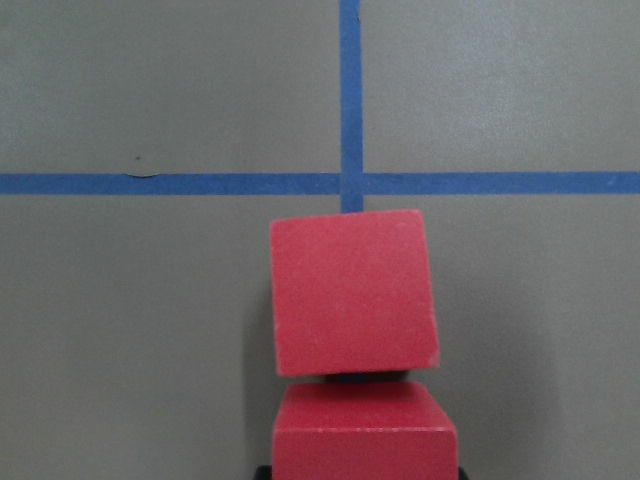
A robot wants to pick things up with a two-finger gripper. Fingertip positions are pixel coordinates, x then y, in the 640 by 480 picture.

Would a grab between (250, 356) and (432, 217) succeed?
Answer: Yes

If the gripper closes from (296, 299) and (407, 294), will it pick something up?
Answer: No

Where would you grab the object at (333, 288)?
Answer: [[257, 303], [447, 289]]

